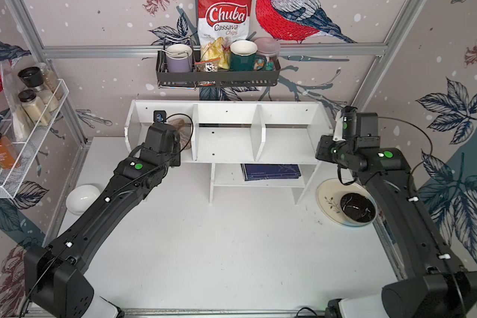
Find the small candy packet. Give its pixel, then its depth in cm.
(211, 66), 85.9 cm
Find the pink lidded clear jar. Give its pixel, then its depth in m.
(269, 47), 0.863 m
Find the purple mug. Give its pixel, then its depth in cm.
(178, 56), 81.6 cm
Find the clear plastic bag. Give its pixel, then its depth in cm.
(9, 73), 73.8 cm
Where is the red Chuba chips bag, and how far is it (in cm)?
(224, 13), 79.6 cm
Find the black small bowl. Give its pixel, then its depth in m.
(353, 206), 0.962 m
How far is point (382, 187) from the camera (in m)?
0.50
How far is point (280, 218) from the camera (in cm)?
97.0
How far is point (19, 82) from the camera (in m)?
0.79
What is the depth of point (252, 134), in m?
0.88
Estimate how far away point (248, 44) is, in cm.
85.7
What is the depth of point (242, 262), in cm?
88.2
